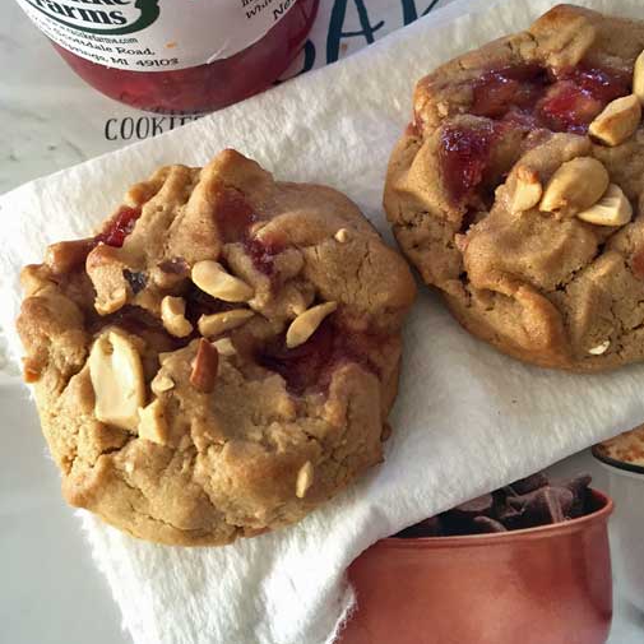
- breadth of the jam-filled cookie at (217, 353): 7.4 cm
